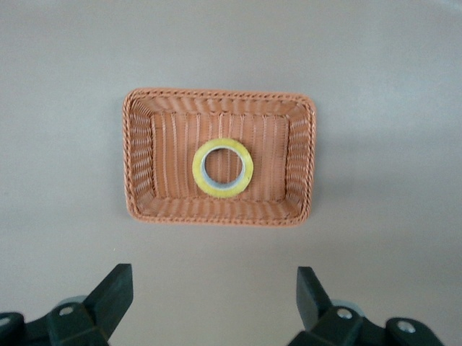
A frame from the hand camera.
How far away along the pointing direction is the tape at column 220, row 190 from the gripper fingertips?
38 centimeters
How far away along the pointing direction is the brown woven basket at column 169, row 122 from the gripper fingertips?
41 centimeters
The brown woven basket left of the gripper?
Yes
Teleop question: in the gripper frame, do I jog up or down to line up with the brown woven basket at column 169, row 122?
Up
